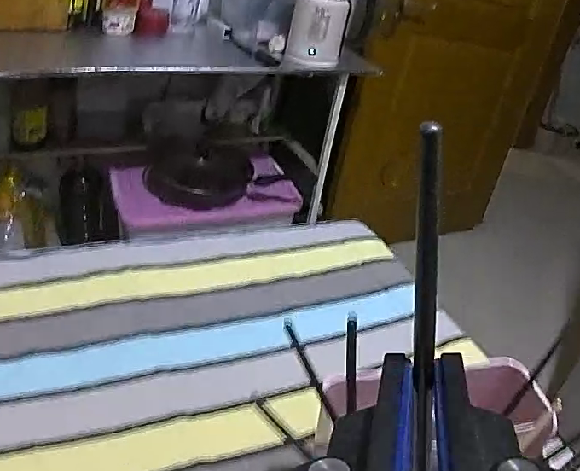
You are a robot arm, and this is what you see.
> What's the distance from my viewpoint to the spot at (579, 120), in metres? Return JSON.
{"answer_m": 3.44}
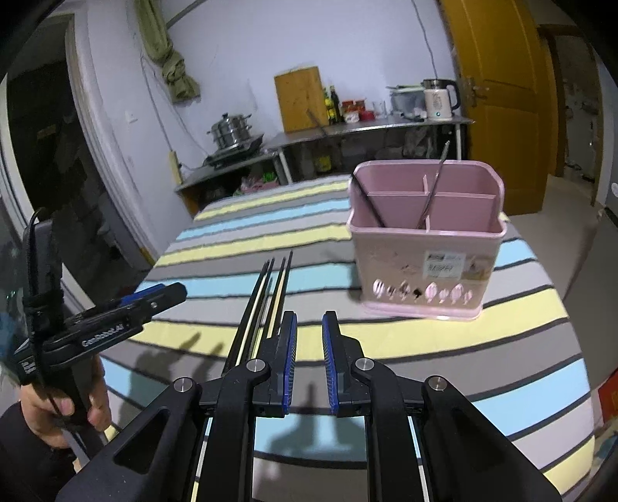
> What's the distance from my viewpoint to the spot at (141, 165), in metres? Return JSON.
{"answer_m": 1.06}
